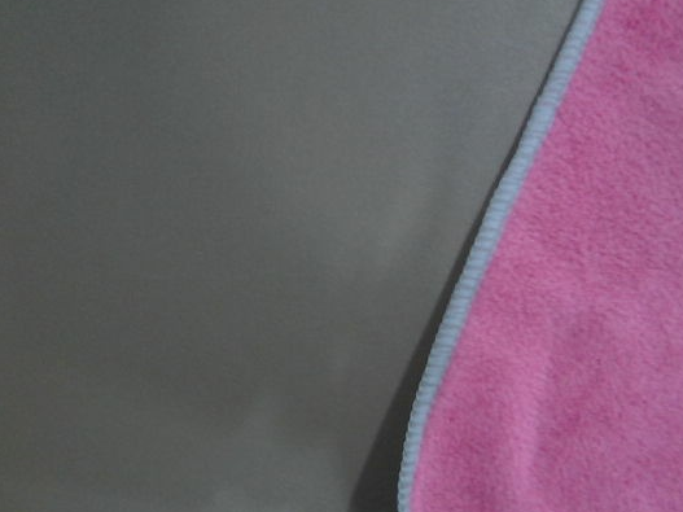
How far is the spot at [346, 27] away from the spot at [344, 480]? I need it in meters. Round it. That's roughly 0.13 meters.
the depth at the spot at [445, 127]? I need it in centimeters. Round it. Looks like 17 centimeters.
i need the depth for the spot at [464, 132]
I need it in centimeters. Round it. About 18 centimeters from the camera.
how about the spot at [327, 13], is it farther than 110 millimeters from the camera yes
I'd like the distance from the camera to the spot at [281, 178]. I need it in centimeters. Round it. About 17 centimeters.
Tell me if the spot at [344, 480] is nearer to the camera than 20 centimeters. yes
